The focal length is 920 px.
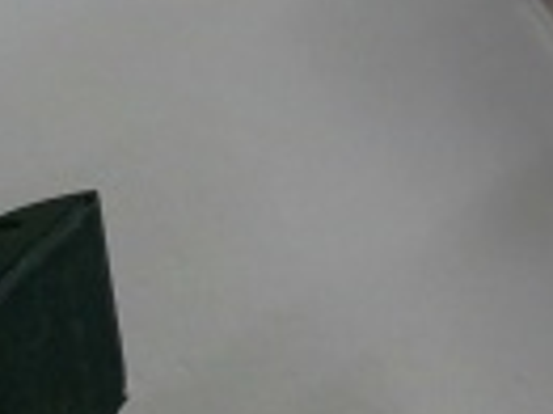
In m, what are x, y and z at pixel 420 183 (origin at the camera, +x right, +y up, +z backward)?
(0.027, 0.004, -0.170)

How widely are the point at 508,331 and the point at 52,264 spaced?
0.091m

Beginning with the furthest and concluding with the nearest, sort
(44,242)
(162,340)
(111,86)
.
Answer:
1. (111,86)
2. (162,340)
3. (44,242)

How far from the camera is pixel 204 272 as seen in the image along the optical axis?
16.1cm

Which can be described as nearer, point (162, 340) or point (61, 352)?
point (61, 352)

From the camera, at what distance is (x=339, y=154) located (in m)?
0.172

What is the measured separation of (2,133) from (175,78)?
0.106 ft

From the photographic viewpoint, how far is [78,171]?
0.170 m

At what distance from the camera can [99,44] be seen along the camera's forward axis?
7.18 inches

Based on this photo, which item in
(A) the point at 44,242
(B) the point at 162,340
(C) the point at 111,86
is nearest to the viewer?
(A) the point at 44,242

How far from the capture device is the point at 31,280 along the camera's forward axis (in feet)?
0.286

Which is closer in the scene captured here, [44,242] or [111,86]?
[44,242]

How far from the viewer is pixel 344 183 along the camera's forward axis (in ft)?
0.556

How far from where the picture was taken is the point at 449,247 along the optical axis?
16.4 centimetres

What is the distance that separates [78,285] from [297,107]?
3.48 inches

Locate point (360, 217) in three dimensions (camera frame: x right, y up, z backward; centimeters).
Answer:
(1.6, -0.2, -16.6)

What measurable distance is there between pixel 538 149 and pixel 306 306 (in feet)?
0.181

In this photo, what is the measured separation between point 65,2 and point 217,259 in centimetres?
6.2

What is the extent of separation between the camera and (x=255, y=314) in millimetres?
158

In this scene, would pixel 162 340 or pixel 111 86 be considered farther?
pixel 111 86

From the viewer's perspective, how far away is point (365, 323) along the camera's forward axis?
6.18 inches

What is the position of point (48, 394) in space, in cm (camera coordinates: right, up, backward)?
(-2.1, -1.8, -9.0)

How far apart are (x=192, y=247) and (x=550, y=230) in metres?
0.065
